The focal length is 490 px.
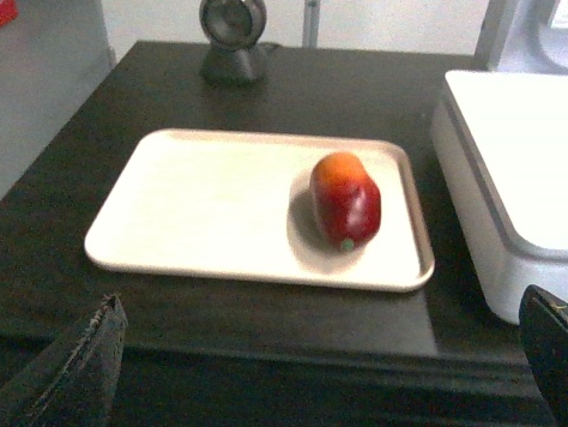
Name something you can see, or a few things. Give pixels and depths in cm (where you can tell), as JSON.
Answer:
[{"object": "dark red mango", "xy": [344, 199], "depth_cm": 40.3}, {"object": "beige tray", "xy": [204, 204], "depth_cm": 47.5}, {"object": "white scale", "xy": [548, 174]}, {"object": "round black scanner", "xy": [233, 29], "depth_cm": 65.9}]

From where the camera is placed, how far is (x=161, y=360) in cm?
36.3

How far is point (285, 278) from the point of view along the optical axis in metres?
0.395

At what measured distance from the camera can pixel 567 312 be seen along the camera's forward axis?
0.089m

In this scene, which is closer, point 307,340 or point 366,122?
point 307,340

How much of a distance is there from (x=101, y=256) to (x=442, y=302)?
11.33 inches

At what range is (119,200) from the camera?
1.538 feet

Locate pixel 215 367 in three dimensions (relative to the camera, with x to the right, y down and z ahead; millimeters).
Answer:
(-52, 116, 364)

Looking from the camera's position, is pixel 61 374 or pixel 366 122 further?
pixel 366 122

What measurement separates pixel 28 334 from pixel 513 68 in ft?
1.971

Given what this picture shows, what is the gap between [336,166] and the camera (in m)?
0.437

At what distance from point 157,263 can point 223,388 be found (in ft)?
0.377

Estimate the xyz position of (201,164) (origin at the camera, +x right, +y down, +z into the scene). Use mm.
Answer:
(-91, -54, 530)

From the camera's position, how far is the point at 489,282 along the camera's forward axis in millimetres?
359

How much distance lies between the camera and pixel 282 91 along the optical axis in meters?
0.676

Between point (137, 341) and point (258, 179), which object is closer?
point (137, 341)

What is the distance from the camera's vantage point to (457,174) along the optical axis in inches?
17.87

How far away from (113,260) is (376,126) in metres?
0.359
